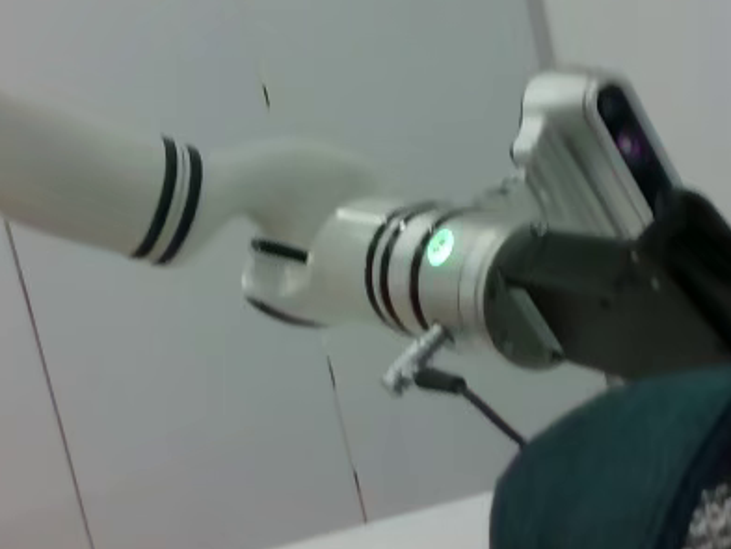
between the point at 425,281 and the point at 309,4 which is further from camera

It would be the point at 309,4.

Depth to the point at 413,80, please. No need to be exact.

Depth: 1.5 metres.

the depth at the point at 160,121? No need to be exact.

Close to 1.5 metres.

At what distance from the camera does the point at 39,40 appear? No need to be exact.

Maybe 1.5 metres.

